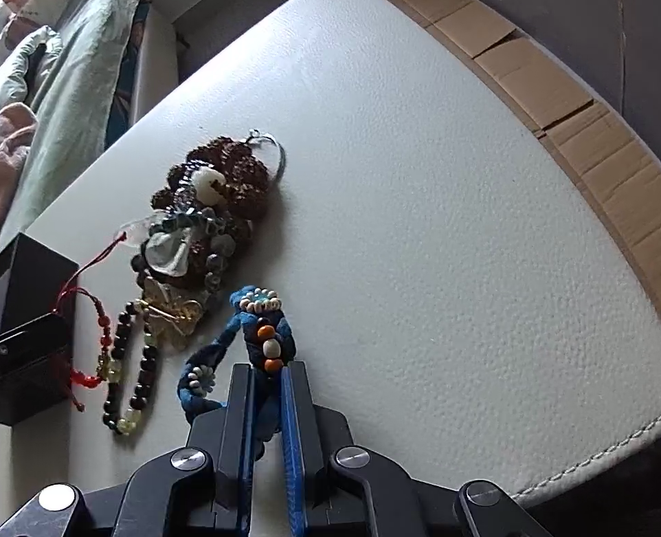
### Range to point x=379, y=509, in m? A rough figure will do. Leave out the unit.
0.06

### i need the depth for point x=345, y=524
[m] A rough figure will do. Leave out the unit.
0.07

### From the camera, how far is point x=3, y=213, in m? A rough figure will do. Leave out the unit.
0.48

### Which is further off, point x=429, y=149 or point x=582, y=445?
point x=429, y=149

